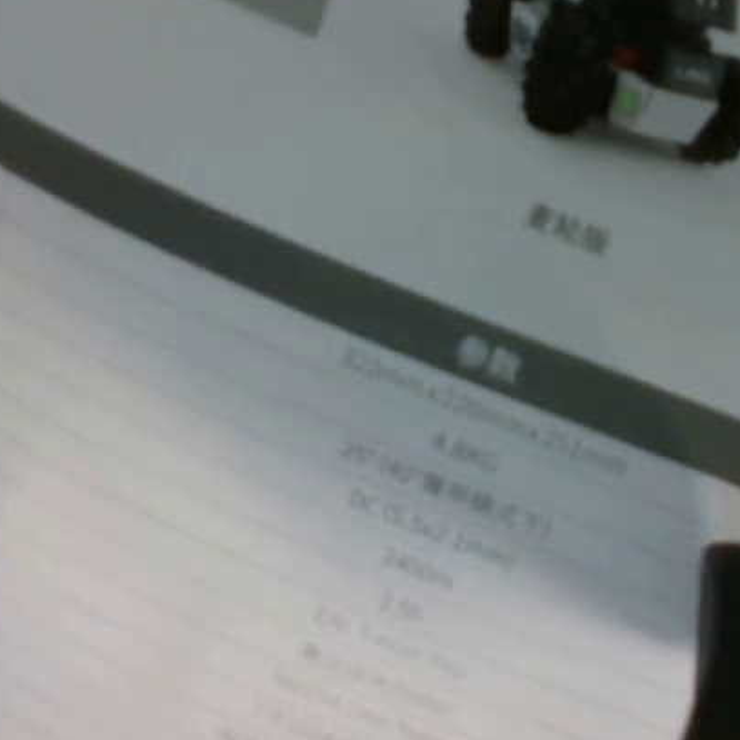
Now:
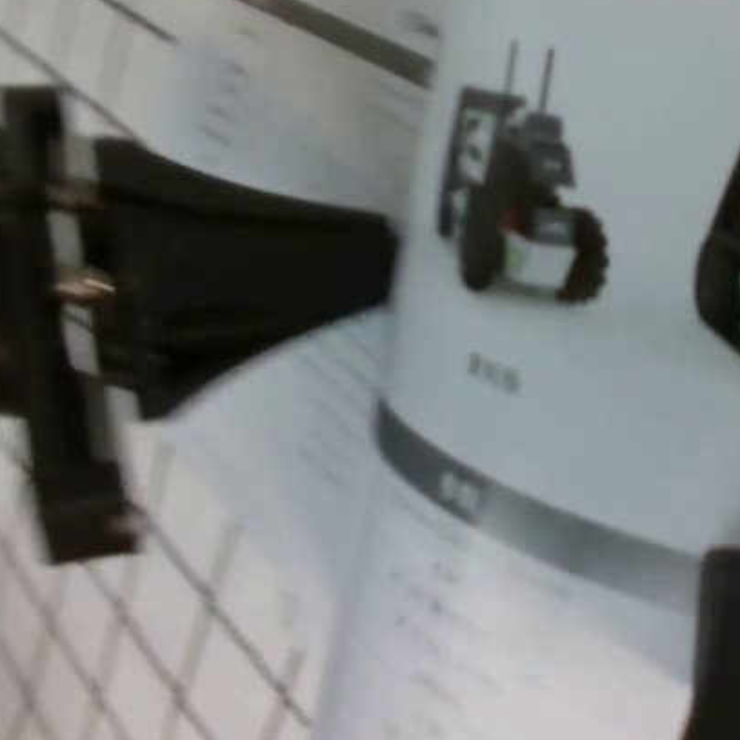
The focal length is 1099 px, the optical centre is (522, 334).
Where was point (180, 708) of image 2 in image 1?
out of view
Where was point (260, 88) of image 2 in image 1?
out of view
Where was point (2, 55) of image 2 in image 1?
out of view
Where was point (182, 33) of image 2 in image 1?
out of view
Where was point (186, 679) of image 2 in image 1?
out of view
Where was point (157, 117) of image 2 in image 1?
out of view
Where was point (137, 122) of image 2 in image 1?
out of view
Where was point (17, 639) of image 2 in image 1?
out of view
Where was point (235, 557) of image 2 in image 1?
out of view
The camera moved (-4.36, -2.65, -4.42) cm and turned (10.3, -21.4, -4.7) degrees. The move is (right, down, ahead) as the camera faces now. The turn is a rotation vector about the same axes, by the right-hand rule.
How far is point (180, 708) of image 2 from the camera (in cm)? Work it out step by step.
Same point in image 1: out of view, so can't triangulate
Depth ≈ 38.6 cm
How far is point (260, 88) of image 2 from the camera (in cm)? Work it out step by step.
Same point in image 1: out of view, so can't triangulate
Depth ≈ 36.1 cm
